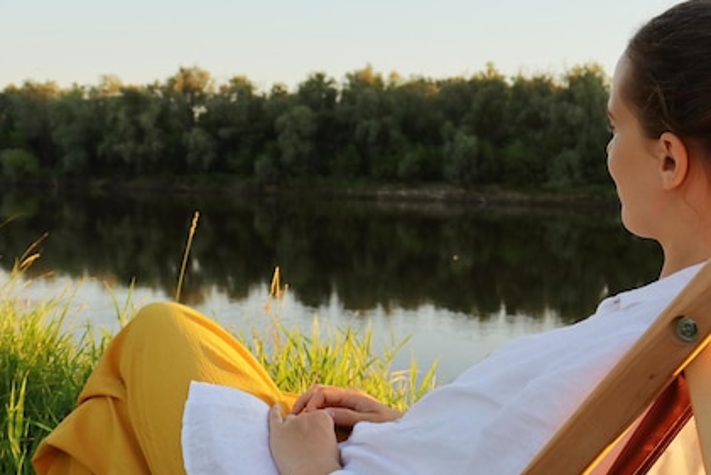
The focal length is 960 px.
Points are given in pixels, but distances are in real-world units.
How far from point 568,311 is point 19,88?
140 feet

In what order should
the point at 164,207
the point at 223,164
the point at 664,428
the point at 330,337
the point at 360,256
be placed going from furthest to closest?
the point at 223,164, the point at 164,207, the point at 360,256, the point at 330,337, the point at 664,428

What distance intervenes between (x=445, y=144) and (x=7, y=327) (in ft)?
120

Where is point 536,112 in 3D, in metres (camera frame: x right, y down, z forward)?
(7.37, -5.10, 39.02)

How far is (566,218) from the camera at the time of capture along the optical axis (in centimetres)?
3197

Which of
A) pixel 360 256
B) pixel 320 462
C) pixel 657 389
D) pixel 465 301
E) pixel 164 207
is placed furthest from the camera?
pixel 164 207

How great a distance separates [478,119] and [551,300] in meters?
25.3

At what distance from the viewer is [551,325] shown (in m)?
12.9

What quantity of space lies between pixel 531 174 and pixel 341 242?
1543 cm

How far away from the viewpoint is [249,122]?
4366cm

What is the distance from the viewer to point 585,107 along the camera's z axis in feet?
124

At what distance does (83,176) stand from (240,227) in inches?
784

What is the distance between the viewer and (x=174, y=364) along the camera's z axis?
173cm

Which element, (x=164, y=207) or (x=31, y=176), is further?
(x=31, y=176)

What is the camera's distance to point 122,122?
42.9m

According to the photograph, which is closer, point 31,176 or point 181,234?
point 181,234

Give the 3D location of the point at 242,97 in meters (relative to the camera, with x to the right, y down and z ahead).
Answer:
(-5.18, -6.43, 44.60)

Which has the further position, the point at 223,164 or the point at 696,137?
the point at 223,164

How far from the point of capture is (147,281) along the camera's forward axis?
1486cm

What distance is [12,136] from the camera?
1840 inches

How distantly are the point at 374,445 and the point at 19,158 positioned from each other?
150 ft

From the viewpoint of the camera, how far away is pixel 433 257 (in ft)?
68.8

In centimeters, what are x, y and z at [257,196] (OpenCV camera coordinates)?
(-412, -171, 4092)
